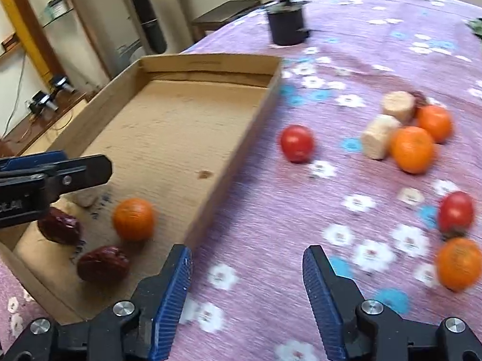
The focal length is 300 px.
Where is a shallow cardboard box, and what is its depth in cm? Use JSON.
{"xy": [177, 124], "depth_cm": 30.3}
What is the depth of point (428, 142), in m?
0.189
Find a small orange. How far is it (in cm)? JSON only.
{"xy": [459, 260], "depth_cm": 13.1}
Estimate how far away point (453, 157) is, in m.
0.201
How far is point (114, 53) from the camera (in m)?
1.924
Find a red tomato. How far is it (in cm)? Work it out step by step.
Pixel: (297, 141)
Edge pixels: (296, 125), (296, 162)
Apparent span = 162 − 125 = 37 px
Physical span ≈ 3.0 cm
Depth = focal length × physical span ÷ apparent span = 300 × 3.0 ÷ 37 = 24.3 cm
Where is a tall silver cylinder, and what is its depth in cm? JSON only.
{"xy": [159, 5], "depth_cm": 161.4}
